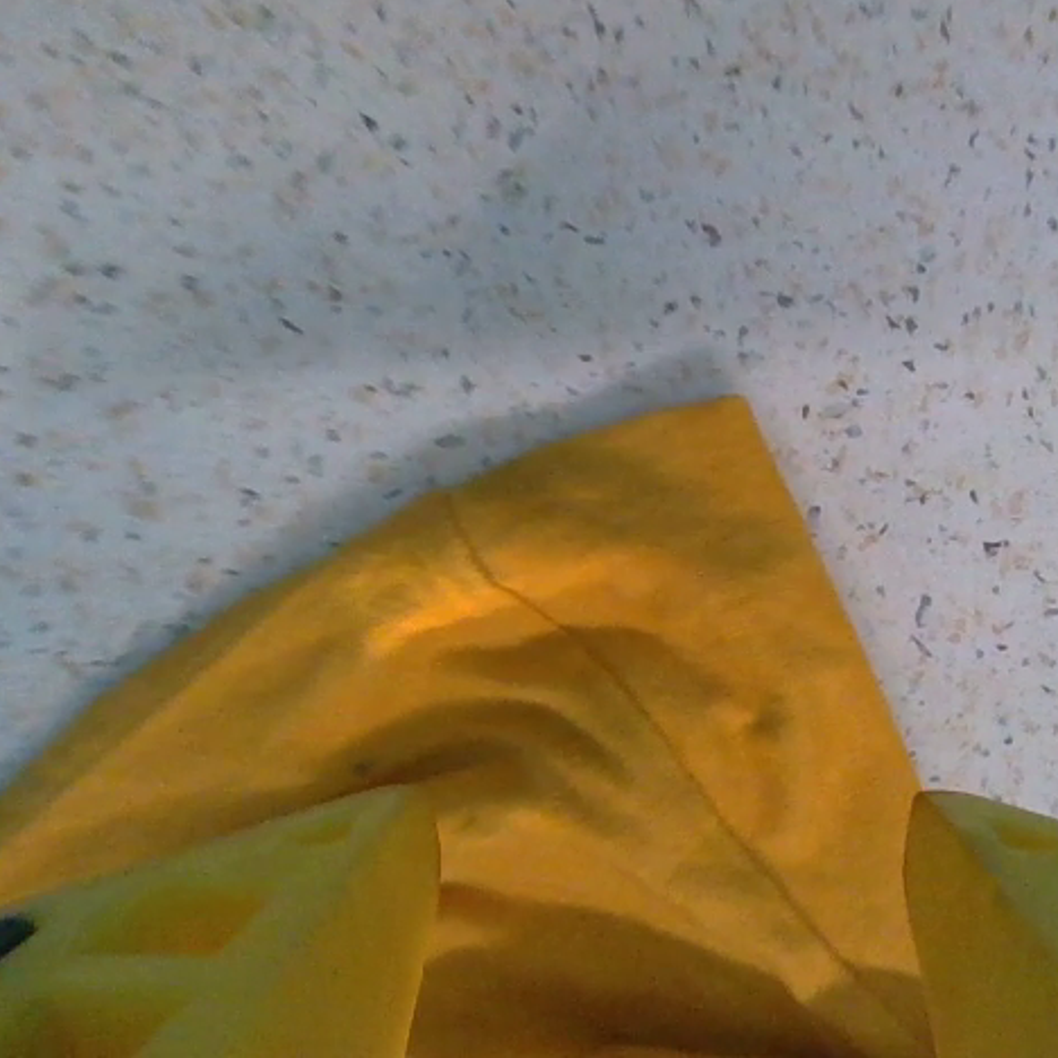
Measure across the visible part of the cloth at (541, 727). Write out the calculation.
True span ≈ 14.7 cm
Edges: (71, 727), (894, 727)
Apparent span = 894 - 71 = 823 px
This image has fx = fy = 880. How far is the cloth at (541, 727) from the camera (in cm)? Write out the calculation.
Depth = focal length · true span / apparent span = 880 · 14.7 / 823 = 15.7 cm
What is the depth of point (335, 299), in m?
0.159
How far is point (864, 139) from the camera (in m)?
0.166
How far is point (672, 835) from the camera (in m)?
0.156
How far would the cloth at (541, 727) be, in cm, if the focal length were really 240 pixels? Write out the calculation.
Depth = focal length · true span / apparent span = 240 · 14.7 / 823 = 4.3 cm
